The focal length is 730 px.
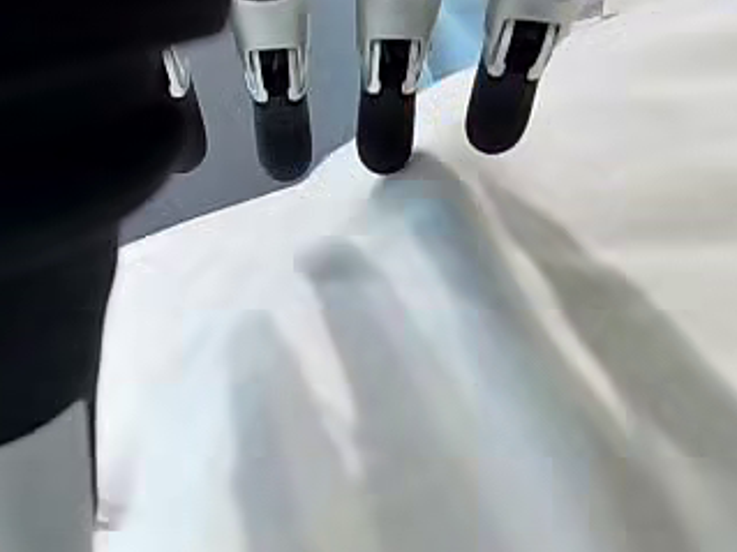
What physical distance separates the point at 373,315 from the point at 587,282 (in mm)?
49

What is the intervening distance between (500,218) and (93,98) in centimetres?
15.1

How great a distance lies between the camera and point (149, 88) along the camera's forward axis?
0.06 metres

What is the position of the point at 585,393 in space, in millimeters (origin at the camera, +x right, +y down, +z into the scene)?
(42, 23, 147)

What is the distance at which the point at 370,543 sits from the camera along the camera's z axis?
0.433 ft

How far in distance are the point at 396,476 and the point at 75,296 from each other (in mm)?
94

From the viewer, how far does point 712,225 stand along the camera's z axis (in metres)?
0.18

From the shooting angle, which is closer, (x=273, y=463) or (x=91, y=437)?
(x=91, y=437)

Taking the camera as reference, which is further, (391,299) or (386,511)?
(391,299)

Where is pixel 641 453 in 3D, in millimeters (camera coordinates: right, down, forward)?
(48, 32, 135)

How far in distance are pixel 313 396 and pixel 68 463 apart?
95 millimetres

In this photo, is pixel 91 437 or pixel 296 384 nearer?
pixel 91 437

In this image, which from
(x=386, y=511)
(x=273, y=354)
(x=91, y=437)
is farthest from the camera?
(x=273, y=354)

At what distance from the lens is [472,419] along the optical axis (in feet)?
0.48

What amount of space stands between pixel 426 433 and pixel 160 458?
0.06m

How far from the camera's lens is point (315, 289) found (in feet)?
0.62

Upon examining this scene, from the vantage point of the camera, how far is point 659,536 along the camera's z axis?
0.404 feet

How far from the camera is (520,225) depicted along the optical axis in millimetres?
191

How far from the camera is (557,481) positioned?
0.436 ft

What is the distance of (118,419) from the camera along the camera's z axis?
176mm

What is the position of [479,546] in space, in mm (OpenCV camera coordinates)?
(19, 47, 128)

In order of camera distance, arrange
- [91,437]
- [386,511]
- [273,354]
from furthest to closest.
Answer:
[273,354], [386,511], [91,437]

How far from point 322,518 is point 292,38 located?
3.87 inches
